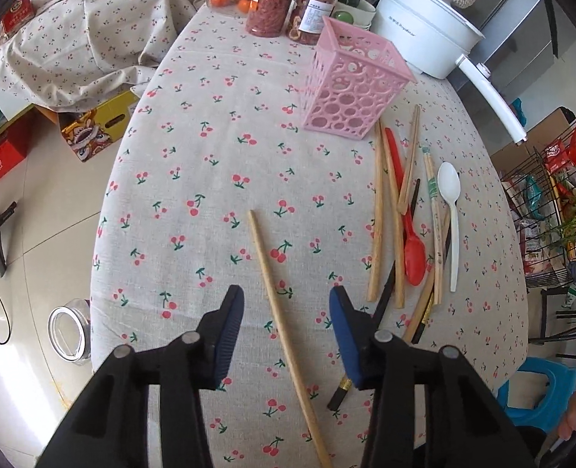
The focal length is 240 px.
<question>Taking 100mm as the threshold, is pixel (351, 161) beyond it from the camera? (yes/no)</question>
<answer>Yes</answer>
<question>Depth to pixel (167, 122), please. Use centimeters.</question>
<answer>Close to 18.6cm.</answer>
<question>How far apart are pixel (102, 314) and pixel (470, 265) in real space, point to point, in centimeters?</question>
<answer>I'd say 37.3cm.</answer>
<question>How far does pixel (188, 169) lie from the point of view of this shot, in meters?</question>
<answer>0.178m.</answer>
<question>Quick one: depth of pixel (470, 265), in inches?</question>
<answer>Pixel (470, 265) sits about 8.9in away.</answer>
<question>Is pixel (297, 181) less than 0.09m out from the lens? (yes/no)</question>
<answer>No</answer>
